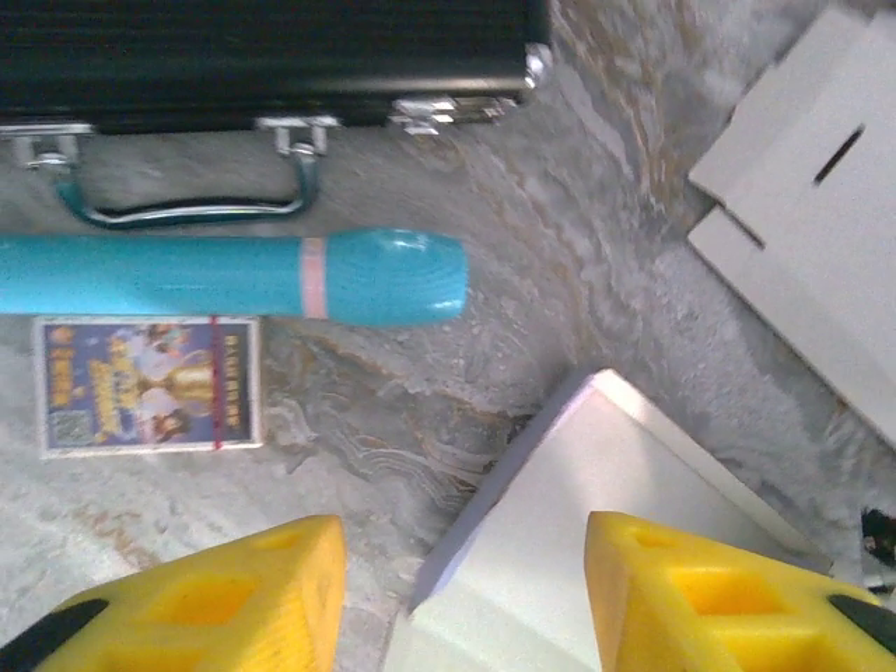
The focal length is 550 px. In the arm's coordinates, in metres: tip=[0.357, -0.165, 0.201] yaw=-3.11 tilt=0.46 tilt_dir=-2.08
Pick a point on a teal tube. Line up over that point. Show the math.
Teal tube: pixel (368, 276)
Where the gripper would land: (369, 386)
Gap right in the image ≈ -0.003 m
Gap up in the image ≈ 0.053 m
Image right, in the arm's axes = (cos(yaw), sin(yaw)) = (cos(-3.11), sin(-3.11)) = (-1.000, -0.032)
Image up, in the arm's axes = (-sin(yaw), cos(yaw)) = (0.032, -1.000)
Move = gap right × image right + gap up × image up = -0.003 × (-1.000, -0.032) + 0.053 × (0.032, -1.000) = (0.005, -0.053) m
Target = tip + move = (0.357, -0.165) + (0.005, -0.053) = (0.362, -0.218) m
Length of the move = √(0.005² + (-0.053)²) = 0.053 m
Lined up to begin with (within 0.02 m)? 0.053 ≥ 0.02, so no
